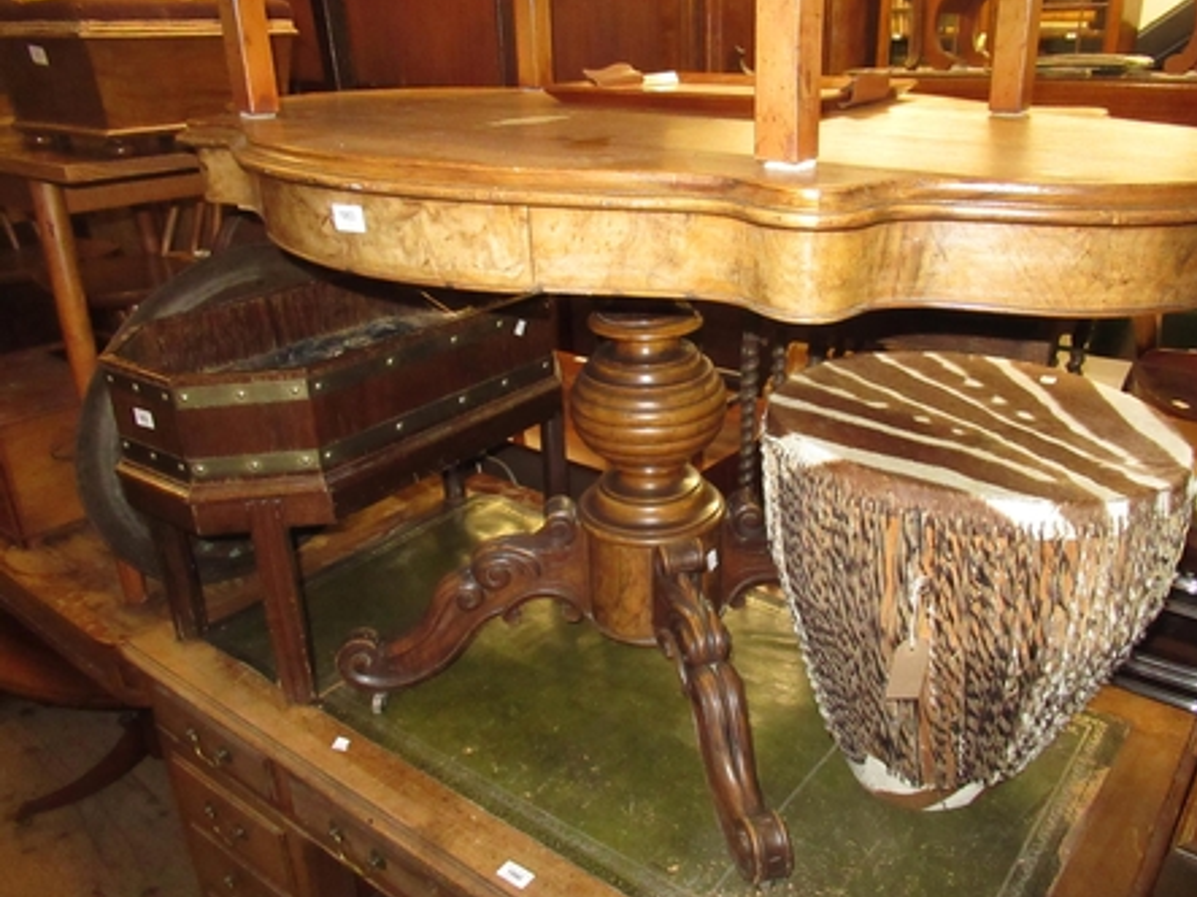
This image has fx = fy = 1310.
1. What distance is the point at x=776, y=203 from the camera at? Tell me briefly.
About 3.5 ft from the camera.
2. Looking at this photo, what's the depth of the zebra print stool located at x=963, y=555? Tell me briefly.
3.7 ft or so.
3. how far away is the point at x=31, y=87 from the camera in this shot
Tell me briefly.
The camera is 6.5 ft from the point at x=31, y=87.
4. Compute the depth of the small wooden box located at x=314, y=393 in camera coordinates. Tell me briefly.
Looks like 4.9 ft.
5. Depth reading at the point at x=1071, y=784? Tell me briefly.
Depth: 4.9 ft.
